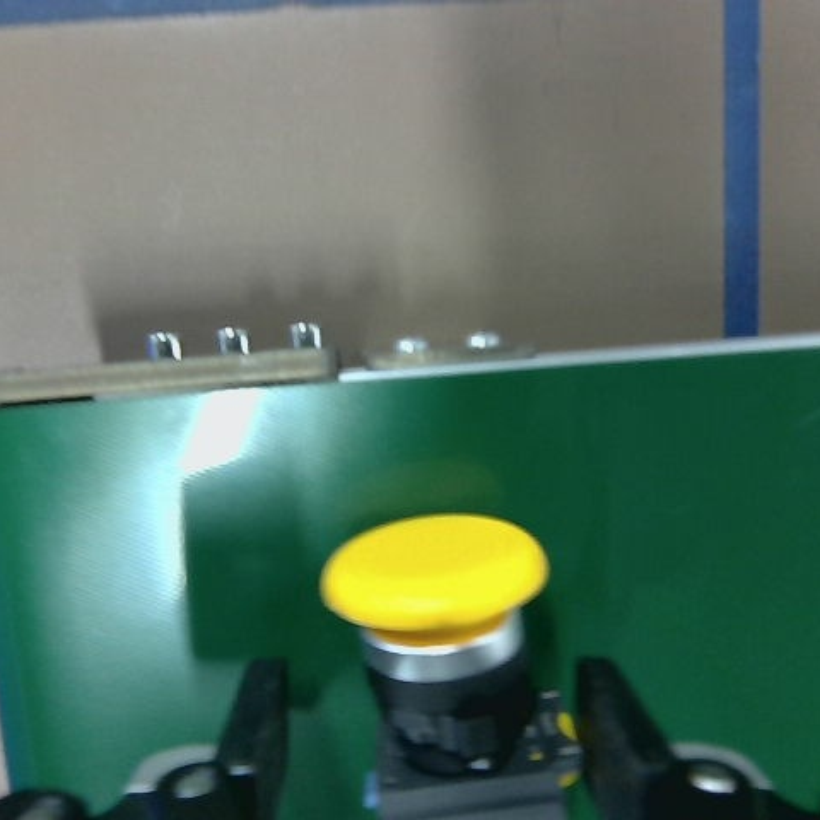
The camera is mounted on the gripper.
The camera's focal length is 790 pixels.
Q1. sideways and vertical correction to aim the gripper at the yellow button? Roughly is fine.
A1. left by 0.00 metres; up by 0.03 metres

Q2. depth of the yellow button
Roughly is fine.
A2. approximately 0.13 metres

